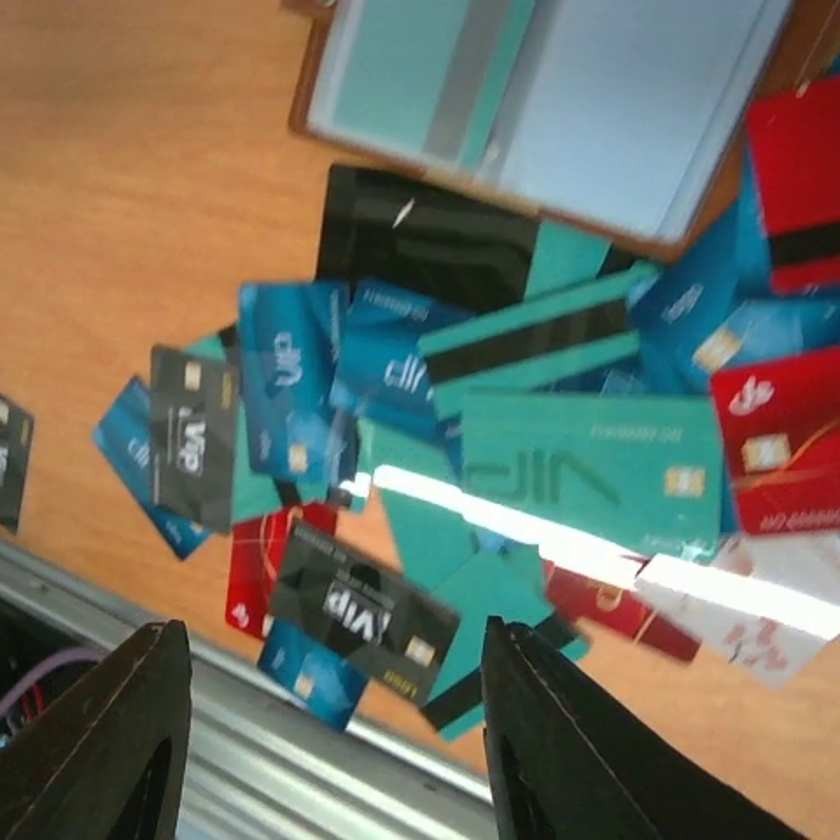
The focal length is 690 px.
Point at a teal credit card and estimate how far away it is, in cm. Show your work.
Location: (622, 471)
Edges: (464, 469), (721, 479)
Apparent size = sqrt((721 - 464)**2 + (479 - 469)**2) = 257 px
Actual size ~ 8.5 cm
Depth = focal length * actual size / apparent size = 690 * 8.5 / 257 = 22.8 cm
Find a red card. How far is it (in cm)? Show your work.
Location: (809, 420)
Edges: (802, 356), (824, 529)
Apparent size = sqrt((824 - 802)**2 + (529 - 356)**2) = 174 px
Actual size ~ 5.2 cm
Depth = focal length * actual size / apparent size = 690 * 5.2 / 174 = 20.6 cm
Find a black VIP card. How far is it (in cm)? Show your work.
Location: (349, 602)
Edges: (282, 563), (443, 661)
Apparent size = sqrt((443 - 282)**2 + (661 - 563)**2) = 188 px
Actual size ~ 8.3 cm
Depth = focal length * actual size / apparent size = 690 * 8.3 / 188 = 30.5 cm
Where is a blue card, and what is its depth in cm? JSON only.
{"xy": [119, 436], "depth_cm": 35.6}
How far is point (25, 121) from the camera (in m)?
0.34
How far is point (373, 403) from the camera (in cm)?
27.6
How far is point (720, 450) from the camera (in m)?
0.21
